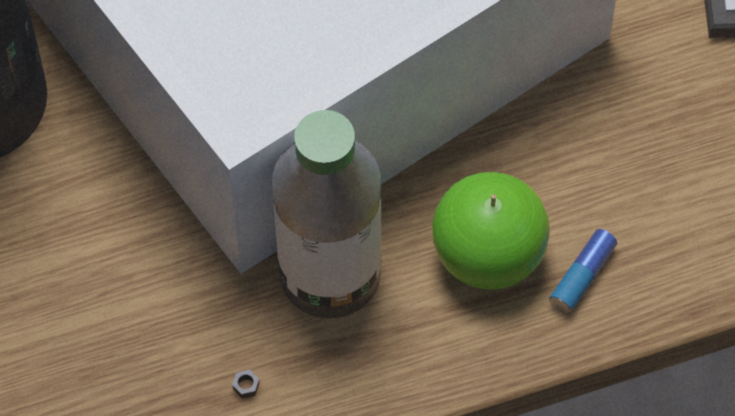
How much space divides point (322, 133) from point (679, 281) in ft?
0.808

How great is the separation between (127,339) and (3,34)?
17.9 centimetres

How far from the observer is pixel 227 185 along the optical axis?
4.227ft

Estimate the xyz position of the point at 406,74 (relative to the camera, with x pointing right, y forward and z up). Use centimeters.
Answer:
(2.0, 131.2, 7.0)

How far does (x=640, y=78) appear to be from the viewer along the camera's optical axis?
143.1 centimetres

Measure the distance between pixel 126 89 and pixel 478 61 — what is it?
0.194 m

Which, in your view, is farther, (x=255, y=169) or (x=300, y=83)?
(x=300, y=83)

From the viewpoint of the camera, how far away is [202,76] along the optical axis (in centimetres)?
142.9

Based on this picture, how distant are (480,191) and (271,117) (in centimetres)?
12.7

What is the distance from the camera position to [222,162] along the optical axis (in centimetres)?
127.2

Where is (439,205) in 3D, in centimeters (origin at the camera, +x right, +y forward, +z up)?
(3.9, 134.6, 0.1)

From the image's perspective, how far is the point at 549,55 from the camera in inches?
55.47

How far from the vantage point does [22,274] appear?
137.4 cm

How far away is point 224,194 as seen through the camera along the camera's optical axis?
1305 mm

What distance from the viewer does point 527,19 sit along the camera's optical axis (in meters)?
1.354

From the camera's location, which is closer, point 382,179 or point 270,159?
point 270,159
